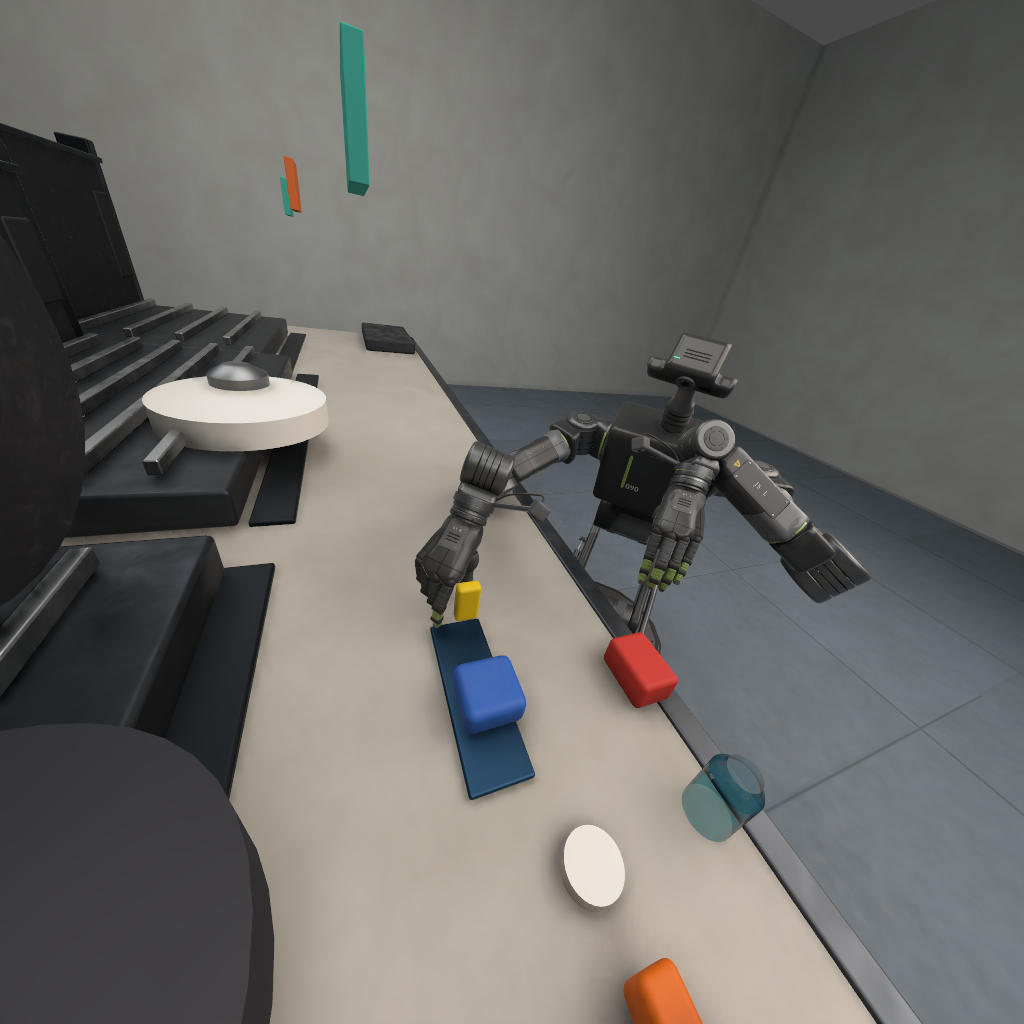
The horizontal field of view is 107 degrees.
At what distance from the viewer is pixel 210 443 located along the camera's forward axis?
78.3 cm

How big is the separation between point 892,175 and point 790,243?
97.7cm

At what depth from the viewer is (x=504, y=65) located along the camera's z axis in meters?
3.468

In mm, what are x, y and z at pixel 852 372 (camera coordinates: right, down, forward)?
(3814, -1563, 4223)

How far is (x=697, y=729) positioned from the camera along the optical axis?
20.24 inches

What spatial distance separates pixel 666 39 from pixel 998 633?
5.794m

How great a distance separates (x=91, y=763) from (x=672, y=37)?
20.779ft

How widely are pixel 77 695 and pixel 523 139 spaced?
17.234 ft

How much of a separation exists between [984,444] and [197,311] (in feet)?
19.744

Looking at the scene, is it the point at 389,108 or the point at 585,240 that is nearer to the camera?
the point at 389,108

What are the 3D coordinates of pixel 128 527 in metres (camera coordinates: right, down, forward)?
(-0.666, 0.027, 0.655)

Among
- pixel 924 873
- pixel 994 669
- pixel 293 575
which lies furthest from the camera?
pixel 994 669

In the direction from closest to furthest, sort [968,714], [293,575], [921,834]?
[293,575]
[921,834]
[968,714]

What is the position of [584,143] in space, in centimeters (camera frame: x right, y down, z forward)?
(76.8, -390.4, 399.4)

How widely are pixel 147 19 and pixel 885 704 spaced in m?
6.209

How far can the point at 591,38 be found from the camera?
357.1 cm

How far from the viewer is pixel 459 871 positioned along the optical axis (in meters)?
0.362

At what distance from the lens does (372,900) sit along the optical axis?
1.106 feet

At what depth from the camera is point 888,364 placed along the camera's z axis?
3936mm

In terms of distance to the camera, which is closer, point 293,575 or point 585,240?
point 293,575

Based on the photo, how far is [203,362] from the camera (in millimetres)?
1206

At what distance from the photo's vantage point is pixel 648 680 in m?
0.516

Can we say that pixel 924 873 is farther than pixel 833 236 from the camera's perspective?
No
